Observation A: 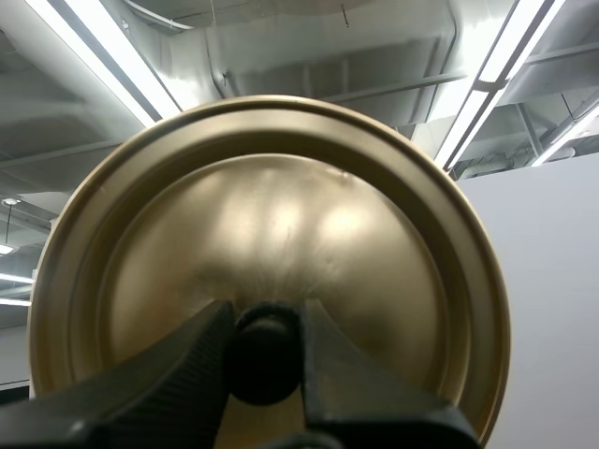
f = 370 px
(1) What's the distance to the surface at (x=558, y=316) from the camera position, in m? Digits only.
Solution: 0.51
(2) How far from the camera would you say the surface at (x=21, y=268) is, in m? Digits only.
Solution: 4.03
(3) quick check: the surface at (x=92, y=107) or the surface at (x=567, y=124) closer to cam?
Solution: surface at (x=92, y=107)
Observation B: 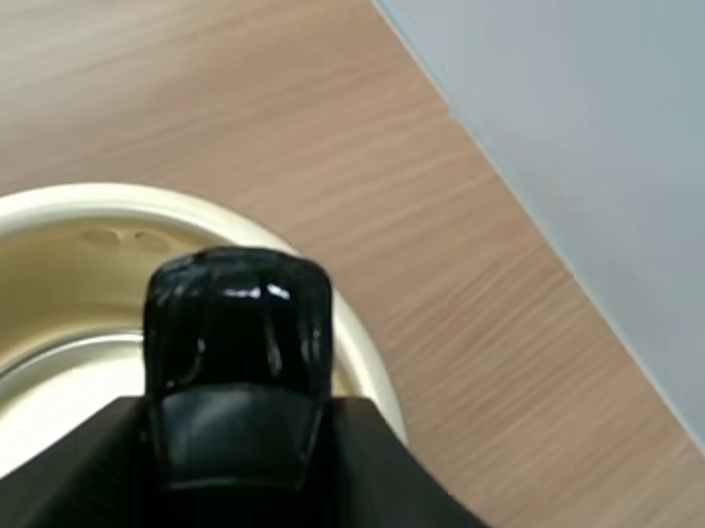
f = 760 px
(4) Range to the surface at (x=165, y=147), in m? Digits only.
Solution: 0.31
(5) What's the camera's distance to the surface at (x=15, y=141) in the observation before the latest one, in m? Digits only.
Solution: 2.45
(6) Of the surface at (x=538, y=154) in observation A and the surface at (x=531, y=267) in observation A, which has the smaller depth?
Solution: surface at (x=531, y=267) in observation A
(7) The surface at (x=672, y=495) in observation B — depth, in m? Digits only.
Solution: 0.29
